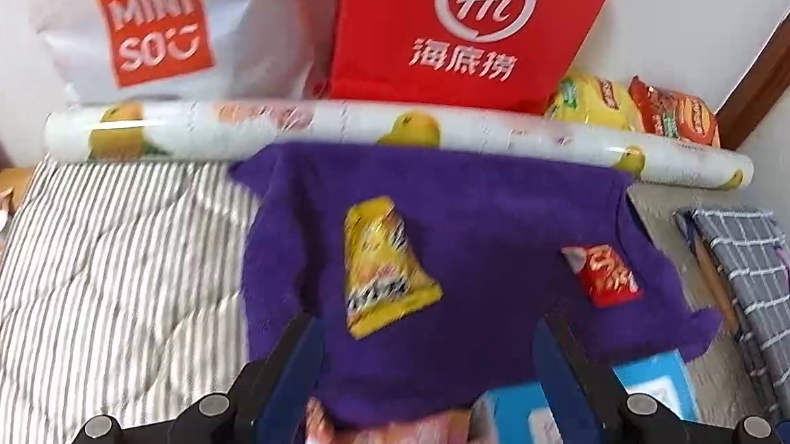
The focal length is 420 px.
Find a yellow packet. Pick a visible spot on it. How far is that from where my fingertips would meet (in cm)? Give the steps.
Where the fingertips would meet: at (426, 324), depth ≈ 13.1 cm
Yellow packet: at (390, 287), depth ≈ 26.6 cm
Ahead = object depth - fingertip depth = 26.6 - 13.1 = 13.5 cm
Right of the fingertips ≈ -2.3 cm
Down from the fingertips ≈ 1.2 cm
Total distance = √(ahead² + right² + down²) = √(13.5² + (-2.3)² + 1.2²) = 13.7 cm
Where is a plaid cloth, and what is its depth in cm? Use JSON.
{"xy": [741, 244], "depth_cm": 40.9}
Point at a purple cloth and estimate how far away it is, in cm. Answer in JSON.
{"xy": [489, 225], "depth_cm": 35.6}
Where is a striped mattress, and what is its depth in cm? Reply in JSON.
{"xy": [116, 312], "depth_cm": 22.8}
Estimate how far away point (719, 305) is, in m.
0.374
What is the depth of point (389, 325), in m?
0.275
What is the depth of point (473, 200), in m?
0.367
